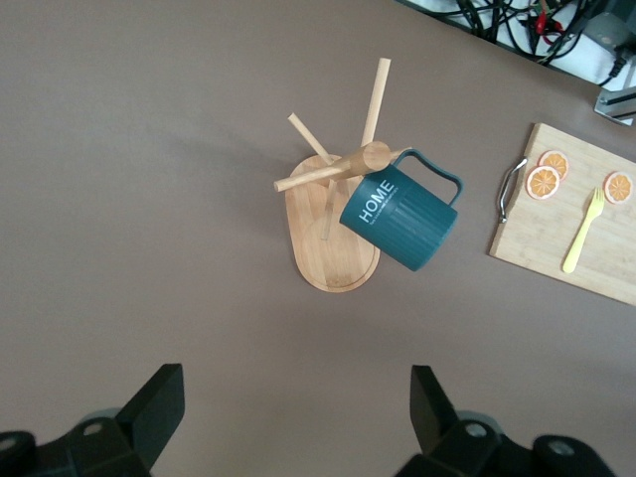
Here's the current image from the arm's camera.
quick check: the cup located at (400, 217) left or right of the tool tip Right.
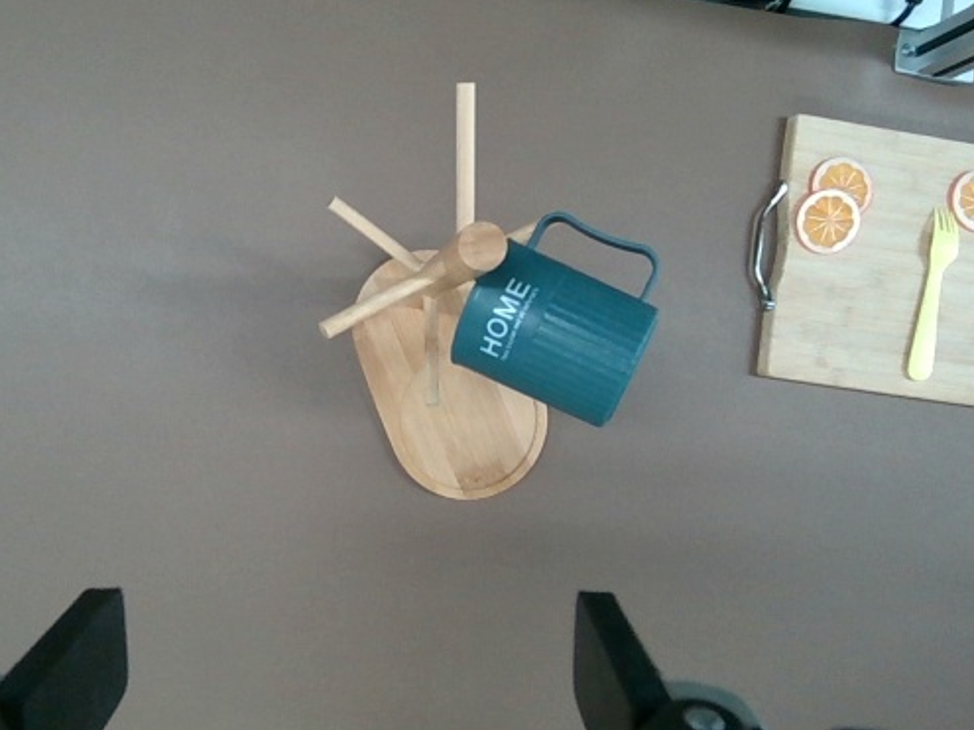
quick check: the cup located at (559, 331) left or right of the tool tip Right.
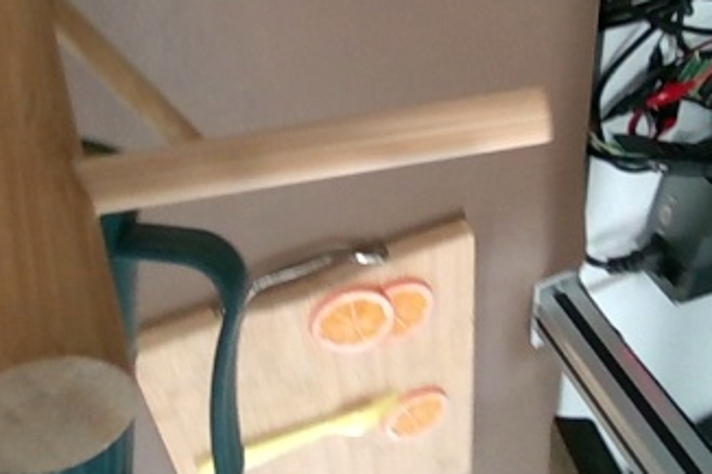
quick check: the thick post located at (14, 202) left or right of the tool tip Left.
